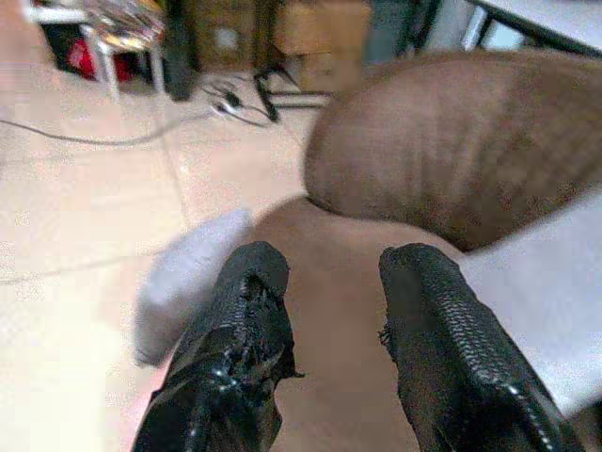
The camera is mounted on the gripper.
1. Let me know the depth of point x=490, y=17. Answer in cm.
93.2 centimeters
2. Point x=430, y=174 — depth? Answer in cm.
74.3 centimeters
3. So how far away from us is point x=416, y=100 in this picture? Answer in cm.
69.7 centimeters
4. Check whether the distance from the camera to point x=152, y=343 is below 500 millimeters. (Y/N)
N
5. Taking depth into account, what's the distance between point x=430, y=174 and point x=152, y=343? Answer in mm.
656 millimeters
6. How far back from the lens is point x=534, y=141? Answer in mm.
658 millimeters
